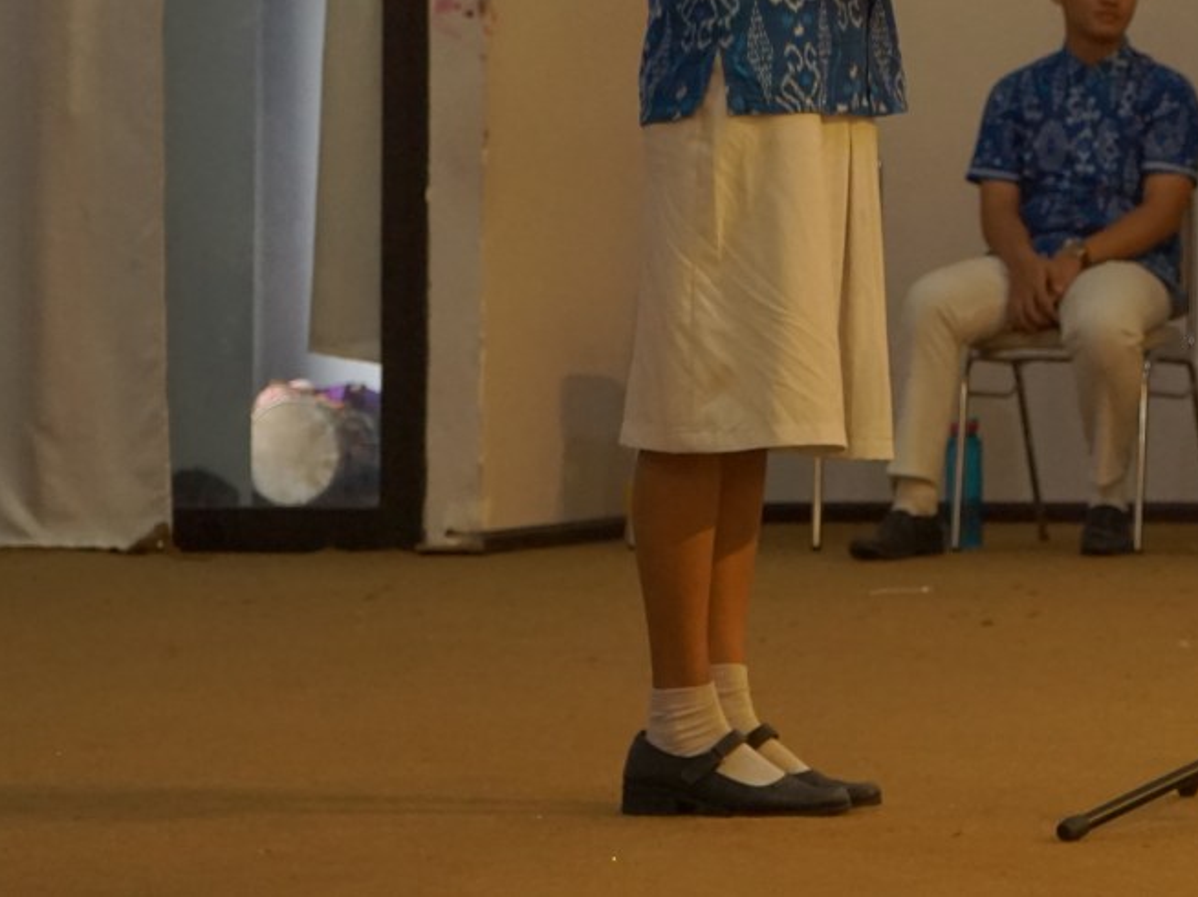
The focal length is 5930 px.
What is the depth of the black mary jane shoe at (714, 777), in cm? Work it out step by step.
Opposite edges: (619, 800), (850, 797)
Real span across the view ≈ 26.4 cm
Span in the image = √((850 - 619)² + (800 - 797)²) = 231 px
Distance = focal length × real span / span in the image = 5930 × 26.4 / 231 = 677.7 cm
